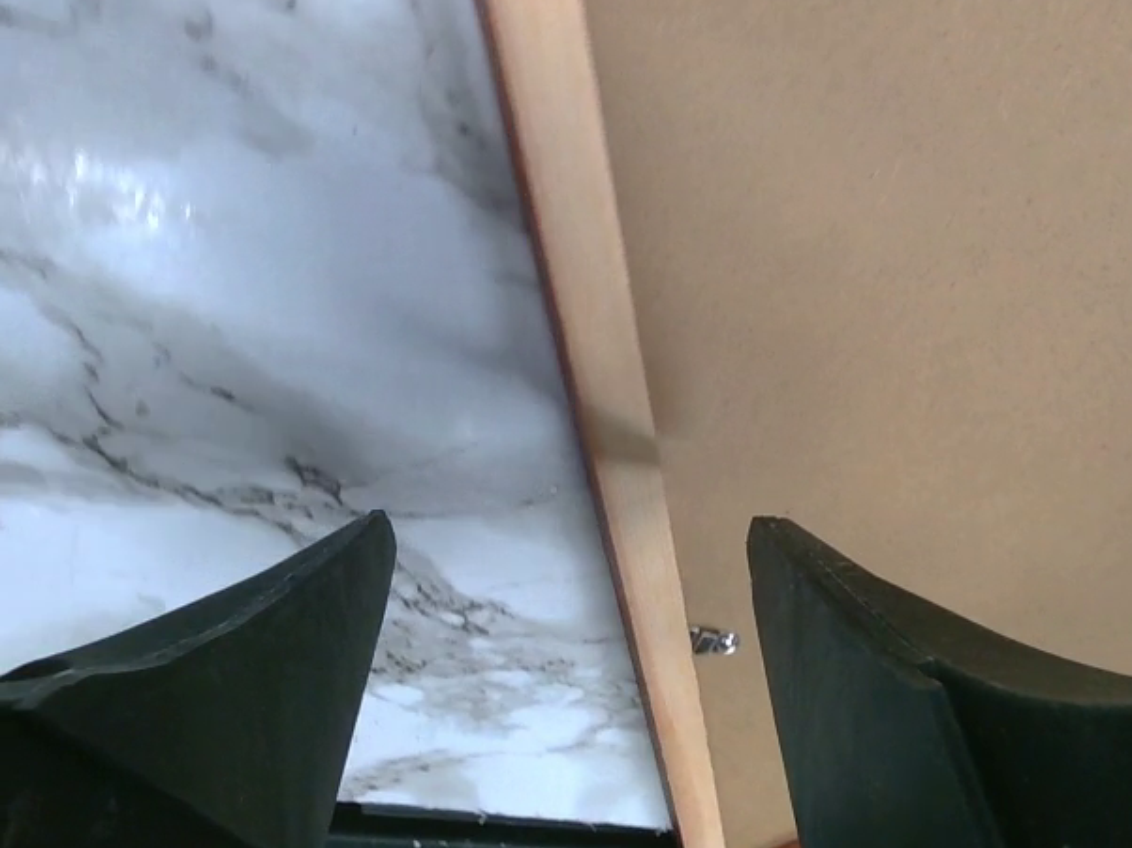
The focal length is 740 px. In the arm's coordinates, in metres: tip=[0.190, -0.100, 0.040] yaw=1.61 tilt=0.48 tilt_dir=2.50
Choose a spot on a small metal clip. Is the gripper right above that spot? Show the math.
Small metal clip: at (707, 640)
Spot straight below the gripper: (540, 462)
Gap right in the picture ≈ 0.043 m
Gap up in the picture ≈ -0.061 m
Picture right, in the arm's axes = (cos(yaw), sin(yaw)) = (cos(1.61), sin(1.61)) = (-0.039, 0.999)
Picture up, in the arm's axes = (-sin(yaw), cos(yaw)) = (-0.999, -0.039)
Move = gap right × picture right + gap up × picture up = 0.043 × (-0.039, 0.999) + (-0.061) × (-0.999, -0.039) = (0.059, 0.045) m
New position = tip + move = (0.190, -0.100) + (0.059, 0.045) = (0.249, -0.055) m
Length of the move = √(0.059² + 0.045²) = 0.074 m
Lined up (within 0.02 m)? 0.074 ≥ 0.02, so no
